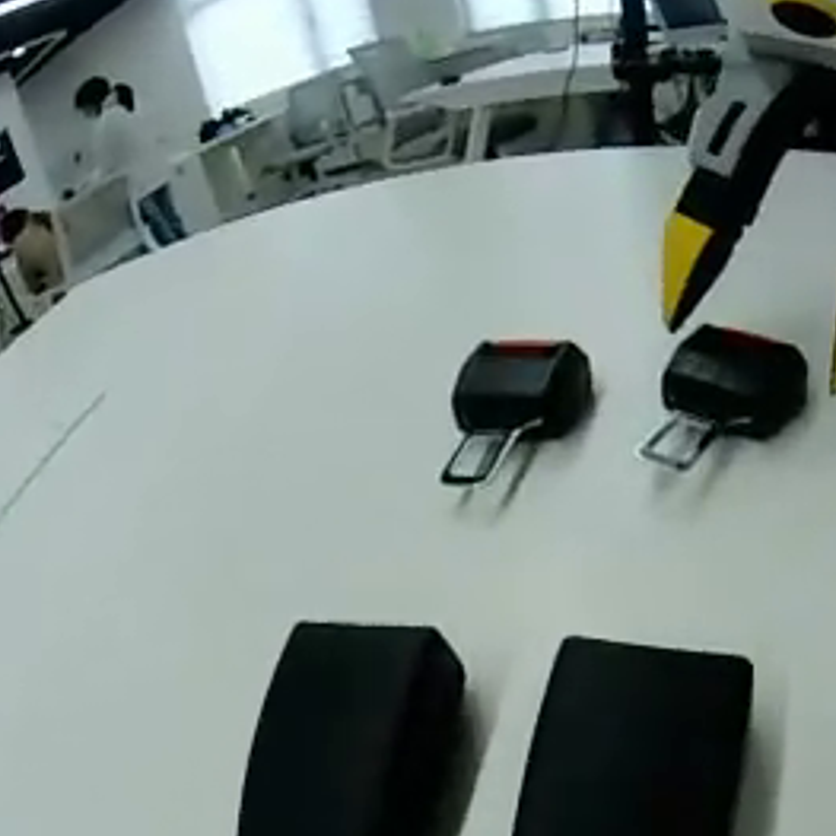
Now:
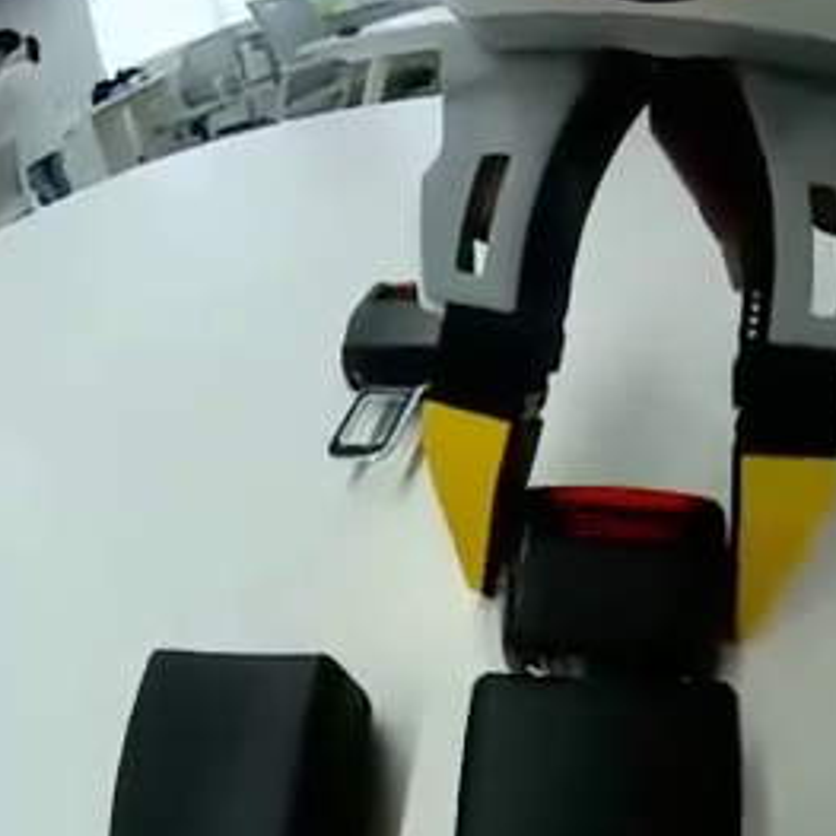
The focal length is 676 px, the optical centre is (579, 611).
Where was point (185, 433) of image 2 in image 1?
[317, 459]
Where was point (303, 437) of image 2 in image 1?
[418, 464]
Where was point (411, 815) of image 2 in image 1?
[491, 757]
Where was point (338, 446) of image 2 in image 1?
[448, 476]
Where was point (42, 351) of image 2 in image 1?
[180, 384]
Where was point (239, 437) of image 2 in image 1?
[364, 463]
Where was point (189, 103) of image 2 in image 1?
[297, 144]
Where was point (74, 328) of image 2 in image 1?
[209, 365]
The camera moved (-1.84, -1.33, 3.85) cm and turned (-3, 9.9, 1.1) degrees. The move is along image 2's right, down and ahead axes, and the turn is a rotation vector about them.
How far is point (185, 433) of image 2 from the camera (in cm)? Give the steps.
In image 1: (317, 459)
Lens distortion: too large to triangulate
Depth by eye ≈ 21.7 cm
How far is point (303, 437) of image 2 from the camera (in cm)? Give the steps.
In image 1: (418, 464)
Lens distortion: too large to triangulate
Depth by eye ≈ 21.2 cm
